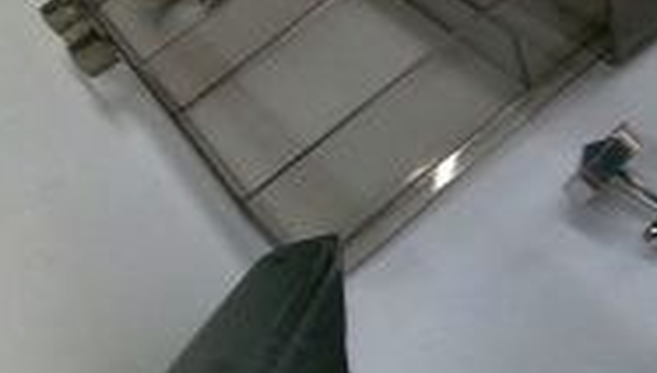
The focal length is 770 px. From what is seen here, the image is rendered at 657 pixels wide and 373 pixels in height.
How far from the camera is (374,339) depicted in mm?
150

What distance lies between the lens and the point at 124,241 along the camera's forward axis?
0.196m

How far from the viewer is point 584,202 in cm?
14.9

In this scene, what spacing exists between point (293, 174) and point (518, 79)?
5.7cm

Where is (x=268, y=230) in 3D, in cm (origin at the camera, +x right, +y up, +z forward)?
(-1.2, -1.0, 17.6)

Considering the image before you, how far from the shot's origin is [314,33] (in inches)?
8.43

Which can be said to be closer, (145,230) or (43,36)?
(145,230)

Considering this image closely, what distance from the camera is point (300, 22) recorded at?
0.219m

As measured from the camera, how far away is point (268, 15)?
22.7cm

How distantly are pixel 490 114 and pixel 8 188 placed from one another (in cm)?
13.4

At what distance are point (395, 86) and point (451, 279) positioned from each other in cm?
5.8

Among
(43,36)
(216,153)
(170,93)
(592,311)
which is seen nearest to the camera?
(592,311)

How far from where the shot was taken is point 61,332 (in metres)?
0.186

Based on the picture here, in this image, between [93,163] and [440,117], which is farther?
[93,163]

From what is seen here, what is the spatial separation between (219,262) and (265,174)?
0.079 ft

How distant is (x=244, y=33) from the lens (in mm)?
227

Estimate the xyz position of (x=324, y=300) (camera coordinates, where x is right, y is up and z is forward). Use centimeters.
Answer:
(0.0, -1.3, 8.7)

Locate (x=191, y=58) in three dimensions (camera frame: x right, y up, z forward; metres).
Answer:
(-0.036, 0.035, 0.229)

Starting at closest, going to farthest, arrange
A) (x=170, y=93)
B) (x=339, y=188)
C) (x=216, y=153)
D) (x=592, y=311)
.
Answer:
(x=592, y=311) → (x=339, y=188) → (x=216, y=153) → (x=170, y=93)

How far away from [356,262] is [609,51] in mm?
73

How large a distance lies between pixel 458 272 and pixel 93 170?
110 mm

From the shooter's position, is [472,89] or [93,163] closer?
[472,89]

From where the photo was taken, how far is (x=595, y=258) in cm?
14.1
